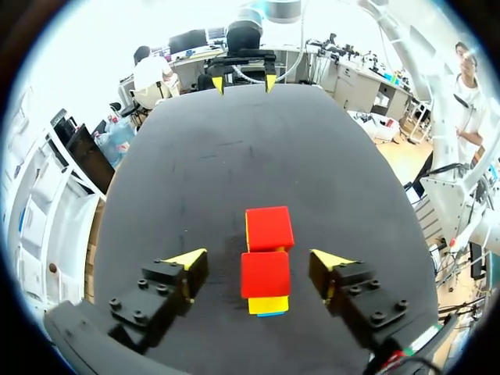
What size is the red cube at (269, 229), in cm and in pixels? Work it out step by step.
Actual size ≈ 3.2 cm
Endpoints: (246, 231), (292, 228)
Size in the image = √((292 - 246)² + (231 - 228)²) = 46 px
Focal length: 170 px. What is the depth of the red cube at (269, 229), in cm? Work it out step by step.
Distance = focal length × actual size / size in the image = 170 × 3.2 / 46 = 11.8 cm
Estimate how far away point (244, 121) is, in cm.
39.1
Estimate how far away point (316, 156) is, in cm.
32.1
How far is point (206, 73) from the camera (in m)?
1.584
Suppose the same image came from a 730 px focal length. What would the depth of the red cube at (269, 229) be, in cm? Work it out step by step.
Distance = focal length × actual size / size in the image = 730 × 3.2 / 46 = 50.8 cm
